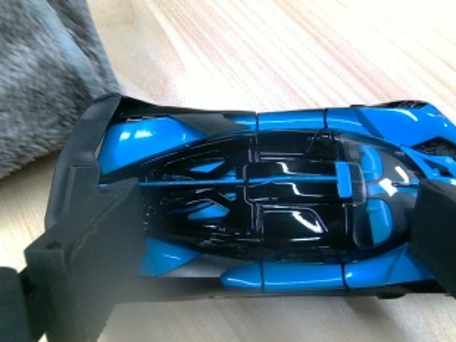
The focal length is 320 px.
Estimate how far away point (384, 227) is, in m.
0.100
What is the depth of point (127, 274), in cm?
7.5
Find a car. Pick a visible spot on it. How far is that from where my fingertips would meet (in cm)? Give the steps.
Where the fingertips would meet: at (273, 195), depth ≈ 11.2 cm
Car: at (280, 189), depth ≈ 9.4 cm
Forward = object depth - fingertip depth = 9.4 - 11.2 = -1.8 cm
Right of the fingertips ≈ 0.1 cm
Down from the fingertips ≈ -0.3 cm
Total distance = sqrt(forward^2 + right^2 + down^2) = sqrt((-1.8)^2 + 0.1^2 + (-0.3)^2) = 1.8 cm
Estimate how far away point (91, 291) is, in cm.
6.1
